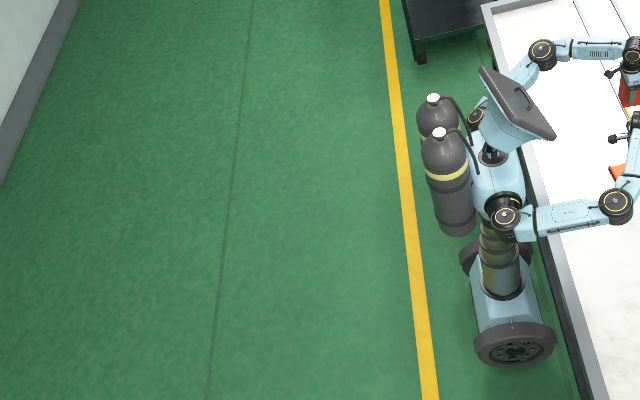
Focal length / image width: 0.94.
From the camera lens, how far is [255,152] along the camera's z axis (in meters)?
4.258

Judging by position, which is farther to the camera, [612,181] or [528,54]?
[612,181]

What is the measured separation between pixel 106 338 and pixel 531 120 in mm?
2869

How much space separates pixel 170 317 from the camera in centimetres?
359.7

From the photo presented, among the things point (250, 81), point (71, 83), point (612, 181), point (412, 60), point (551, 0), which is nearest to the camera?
point (612, 181)

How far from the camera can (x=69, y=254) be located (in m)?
4.182

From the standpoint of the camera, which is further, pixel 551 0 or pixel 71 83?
pixel 71 83

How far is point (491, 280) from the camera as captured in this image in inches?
101.73

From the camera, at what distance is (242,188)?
13.380ft

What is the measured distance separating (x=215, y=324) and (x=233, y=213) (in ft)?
2.627

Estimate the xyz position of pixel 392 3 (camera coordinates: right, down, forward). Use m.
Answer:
(0.585, -1.585, 4.855)

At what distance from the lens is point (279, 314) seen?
3386mm

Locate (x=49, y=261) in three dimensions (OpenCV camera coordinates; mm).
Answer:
(-1887, 429, 4198)

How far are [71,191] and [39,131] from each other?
98.5 centimetres

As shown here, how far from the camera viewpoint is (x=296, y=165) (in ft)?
13.322

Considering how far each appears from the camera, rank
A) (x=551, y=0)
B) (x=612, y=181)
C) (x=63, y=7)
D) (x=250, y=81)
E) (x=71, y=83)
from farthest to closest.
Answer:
(x=63, y=7), (x=71, y=83), (x=250, y=81), (x=551, y=0), (x=612, y=181)

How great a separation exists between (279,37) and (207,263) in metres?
2.193

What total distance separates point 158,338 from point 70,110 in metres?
2.682

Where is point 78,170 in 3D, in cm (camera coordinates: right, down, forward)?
(-189.8, -23.2, 473.0)

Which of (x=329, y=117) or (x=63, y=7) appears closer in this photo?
(x=329, y=117)

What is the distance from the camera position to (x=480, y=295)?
2.766m

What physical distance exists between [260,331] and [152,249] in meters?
1.075

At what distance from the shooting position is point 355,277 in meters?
3.388
